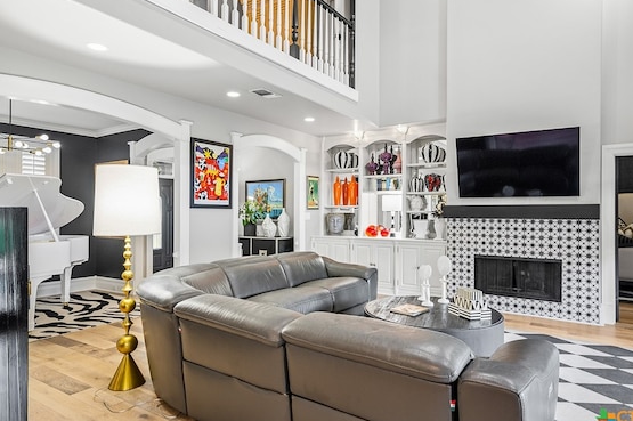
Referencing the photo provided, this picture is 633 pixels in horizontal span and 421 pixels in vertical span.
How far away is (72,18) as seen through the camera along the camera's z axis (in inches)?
113

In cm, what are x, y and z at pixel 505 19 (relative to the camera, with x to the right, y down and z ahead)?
(236, -238, 523)

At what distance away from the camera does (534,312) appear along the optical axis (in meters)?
5.10

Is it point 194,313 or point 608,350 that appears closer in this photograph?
point 194,313

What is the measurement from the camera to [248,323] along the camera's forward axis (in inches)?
79.7

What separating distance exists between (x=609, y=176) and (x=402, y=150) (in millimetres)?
2712

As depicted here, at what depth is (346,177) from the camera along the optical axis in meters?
7.27

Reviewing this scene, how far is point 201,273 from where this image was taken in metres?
3.53

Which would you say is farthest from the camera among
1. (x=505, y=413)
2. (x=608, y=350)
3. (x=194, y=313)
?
(x=608, y=350)

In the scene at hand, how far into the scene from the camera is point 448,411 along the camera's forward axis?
4.96ft

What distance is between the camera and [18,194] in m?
4.22

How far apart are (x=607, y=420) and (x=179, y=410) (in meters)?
2.54

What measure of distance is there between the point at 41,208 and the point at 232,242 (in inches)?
83.4

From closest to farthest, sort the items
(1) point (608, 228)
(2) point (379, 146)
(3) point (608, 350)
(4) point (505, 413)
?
1. (4) point (505, 413)
2. (3) point (608, 350)
3. (1) point (608, 228)
4. (2) point (379, 146)

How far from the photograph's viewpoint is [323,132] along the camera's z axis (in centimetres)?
692

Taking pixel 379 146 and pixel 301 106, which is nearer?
pixel 301 106

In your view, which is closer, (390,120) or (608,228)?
(608,228)

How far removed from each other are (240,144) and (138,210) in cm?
301

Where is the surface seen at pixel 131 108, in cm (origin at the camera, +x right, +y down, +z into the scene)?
(-185, -102, 433)

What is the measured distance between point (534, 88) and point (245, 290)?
4.09 metres

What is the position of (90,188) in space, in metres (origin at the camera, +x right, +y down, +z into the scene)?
(-3.58, -0.35, 6.91)

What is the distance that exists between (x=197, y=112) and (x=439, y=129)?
133 inches

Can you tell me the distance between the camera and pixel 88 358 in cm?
367
